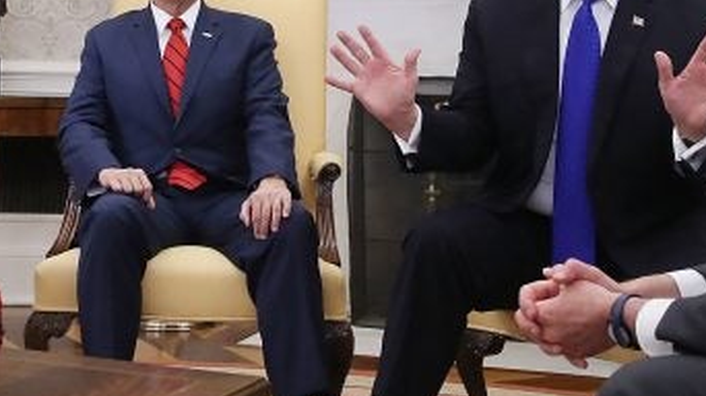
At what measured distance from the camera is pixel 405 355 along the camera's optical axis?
9.12 ft

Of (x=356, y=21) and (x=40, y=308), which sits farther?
(x=356, y=21)

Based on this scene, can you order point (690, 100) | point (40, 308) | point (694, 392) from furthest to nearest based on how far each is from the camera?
1. point (40, 308)
2. point (690, 100)
3. point (694, 392)

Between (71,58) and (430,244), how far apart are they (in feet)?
9.57

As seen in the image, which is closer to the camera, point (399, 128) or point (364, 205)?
point (399, 128)

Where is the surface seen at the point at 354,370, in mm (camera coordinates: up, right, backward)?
(-573, 2, -4465)

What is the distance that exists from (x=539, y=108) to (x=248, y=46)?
932 mm

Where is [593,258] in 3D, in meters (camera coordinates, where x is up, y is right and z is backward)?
(-0.13, 0.52, -2.92)

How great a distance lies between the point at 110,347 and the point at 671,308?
5.50ft

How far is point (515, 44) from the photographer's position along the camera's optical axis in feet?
10.2

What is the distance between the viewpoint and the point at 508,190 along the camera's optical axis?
9.99 ft

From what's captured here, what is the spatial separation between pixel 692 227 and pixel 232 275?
1.05 metres

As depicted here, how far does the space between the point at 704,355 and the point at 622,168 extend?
1.31m

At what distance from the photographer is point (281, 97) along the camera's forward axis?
3587 mm

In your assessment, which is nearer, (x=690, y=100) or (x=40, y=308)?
(x=690, y=100)

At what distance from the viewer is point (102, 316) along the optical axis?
308cm

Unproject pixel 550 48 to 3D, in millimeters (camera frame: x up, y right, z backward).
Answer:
(345, 453, -3075)

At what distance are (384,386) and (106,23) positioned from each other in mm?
1475

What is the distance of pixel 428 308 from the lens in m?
2.80

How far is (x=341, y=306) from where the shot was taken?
10.8ft

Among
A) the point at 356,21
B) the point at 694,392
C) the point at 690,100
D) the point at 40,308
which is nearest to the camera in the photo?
the point at 694,392

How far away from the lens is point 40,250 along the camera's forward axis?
5449 mm

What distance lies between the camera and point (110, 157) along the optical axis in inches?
133
